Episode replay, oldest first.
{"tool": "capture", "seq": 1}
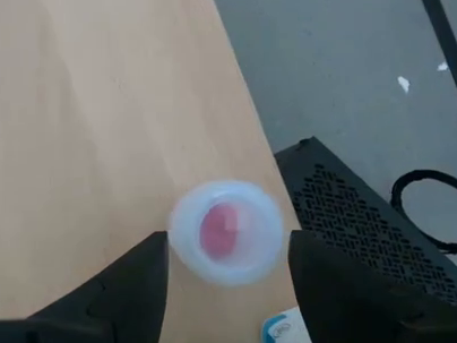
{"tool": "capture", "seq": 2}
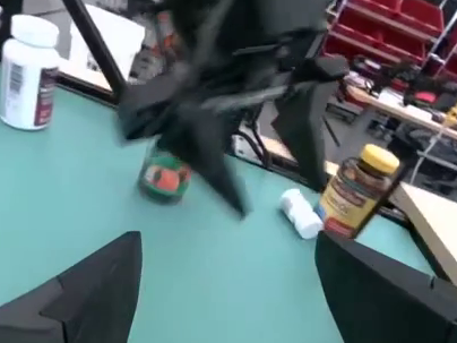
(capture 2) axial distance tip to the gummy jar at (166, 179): 0.30 meters
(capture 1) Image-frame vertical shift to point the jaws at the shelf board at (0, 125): Up
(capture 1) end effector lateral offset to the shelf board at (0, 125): 0.10 meters to the left
